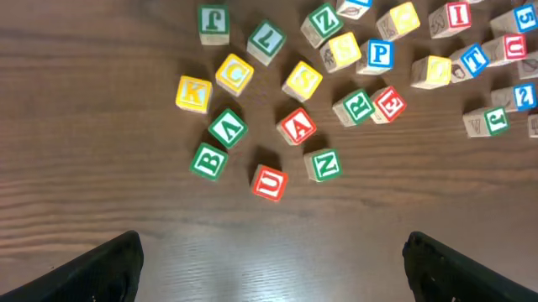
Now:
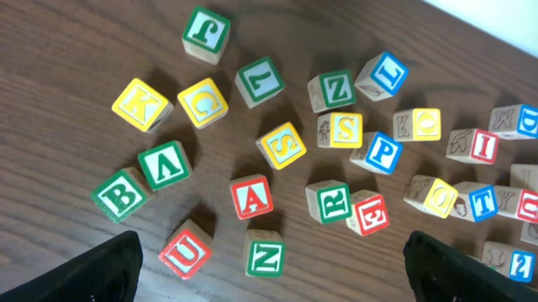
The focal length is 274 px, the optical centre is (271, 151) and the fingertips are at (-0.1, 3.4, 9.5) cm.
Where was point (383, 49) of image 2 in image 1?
out of view
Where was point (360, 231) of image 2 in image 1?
[386, 119]
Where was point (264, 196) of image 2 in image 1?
[306, 121]
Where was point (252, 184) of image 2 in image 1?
[294, 116]
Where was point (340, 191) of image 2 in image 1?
[360, 96]
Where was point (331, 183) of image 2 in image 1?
[350, 94]
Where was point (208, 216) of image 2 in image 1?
[271, 157]
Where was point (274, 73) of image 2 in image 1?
[275, 29]
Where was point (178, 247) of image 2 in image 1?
[263, 180]
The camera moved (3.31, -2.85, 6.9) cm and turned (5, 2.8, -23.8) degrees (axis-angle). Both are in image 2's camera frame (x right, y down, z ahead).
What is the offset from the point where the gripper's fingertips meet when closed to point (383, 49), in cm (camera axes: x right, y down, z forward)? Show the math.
Same point in image 1: out of view, so can't triangulate
Depth by eye ≈ 27.6 cm
Right of the camera = (x - centre x) · depth / focal length = (383 - 271) · 27.6 / 274 = 11.3 cm
Down from the camera = (y - centre y) · depth / focal length = (49 - 151) · 27.6 / 274 = -10.3 cm
Offset = (right, down, depth) - fingertips = (11.3, -10.3, 27.6) - (-0.1, 3.4, 9.5) = (11.4, -13.7, 18.1) cm
Would the fingertips close on that exact spot? no
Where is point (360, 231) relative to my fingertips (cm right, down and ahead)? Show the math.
Same point in image 1: (386, 119)
Lens distortion: small
Without the rotation = (386, 119) rotated by (-5, -2.8, 23.8) degrees = (369, 188)
Shift in y = 188 - 231 = -43 px
Pixels from centre = 188 - 151 = 37 px
Depth = (focal length · move down - pixels from centre · move ahead) / shift = (274 · (-2.85) - 37 · 6.9) / (-43) = (-780.9 - 255.3) / (-43) = -1036.2 / (-43) = 24.1 cm
Right of the camera = (x - centre x) · depth / focal length = (360 - 271) · 24.1 / 274 = 7.8 cm
Down from the camera = (y - centre y) · depth / focal length = (231 - 151) · 24.1 / 274 = 7.0 cm
Offset = (right, down, depth) - fingertips = (7.8, 7.0, 24.1) - (-0.1, 3.4, 9.5) = (7.9, 3.6, 14.6) cm
Would the fingertips close on that exact spot? no
